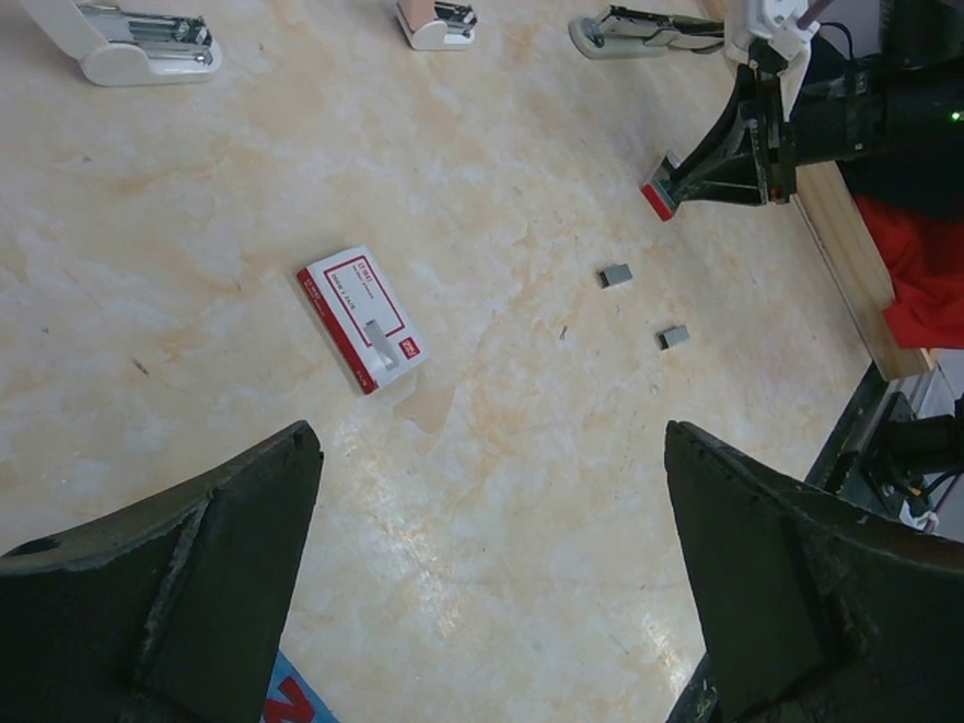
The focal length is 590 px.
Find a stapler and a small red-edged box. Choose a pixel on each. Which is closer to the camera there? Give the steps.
Stapler: at (122, 48), depth ≈ 24.5 cm
Small red-edged box: at (350, 292), depth ≈ 29.1 cm
Comparison: 24.5 < 29.1
Answer: stapler
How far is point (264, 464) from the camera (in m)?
0.115
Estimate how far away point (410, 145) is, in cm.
36.0
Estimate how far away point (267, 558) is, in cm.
11.5
